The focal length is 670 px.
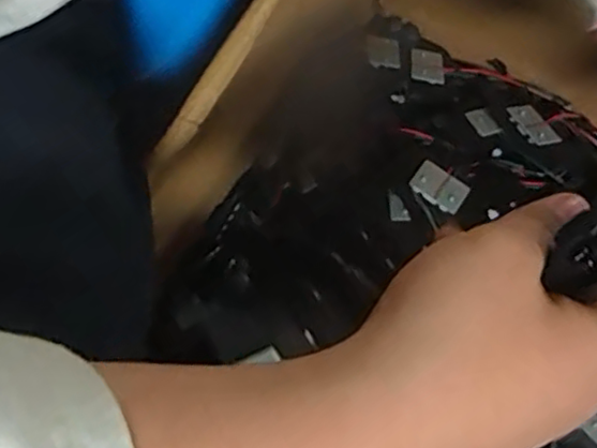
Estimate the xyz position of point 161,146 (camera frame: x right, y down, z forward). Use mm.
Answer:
(-67, -40, 338)

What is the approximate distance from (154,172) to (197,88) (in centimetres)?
4.7

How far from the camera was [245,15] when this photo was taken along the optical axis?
33.9 cm

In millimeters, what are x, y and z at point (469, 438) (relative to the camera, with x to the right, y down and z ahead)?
(43, 52, 176)

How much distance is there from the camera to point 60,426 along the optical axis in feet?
0.544

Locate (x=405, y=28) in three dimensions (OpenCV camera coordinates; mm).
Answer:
(113, -206, 680)

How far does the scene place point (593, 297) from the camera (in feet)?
0.654

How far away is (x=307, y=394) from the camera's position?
17.3 centimetres

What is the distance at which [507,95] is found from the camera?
63.0cm

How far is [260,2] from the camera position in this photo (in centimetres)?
34.0

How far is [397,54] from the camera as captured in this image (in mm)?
637

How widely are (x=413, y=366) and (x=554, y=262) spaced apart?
0.056m

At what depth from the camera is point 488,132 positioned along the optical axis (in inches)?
24.20

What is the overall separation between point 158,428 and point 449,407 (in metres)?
0.070

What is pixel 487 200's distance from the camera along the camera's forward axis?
1.947 feet
